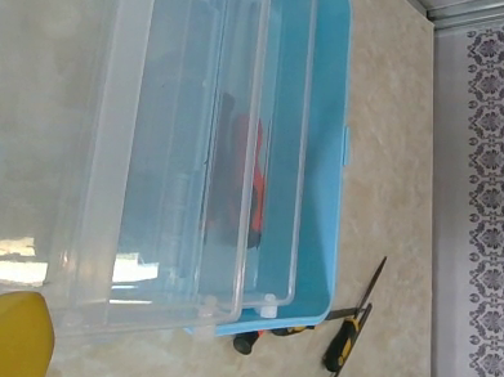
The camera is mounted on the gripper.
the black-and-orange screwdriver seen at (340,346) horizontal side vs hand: right
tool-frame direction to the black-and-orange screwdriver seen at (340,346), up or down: down
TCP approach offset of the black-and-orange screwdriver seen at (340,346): 287 mm
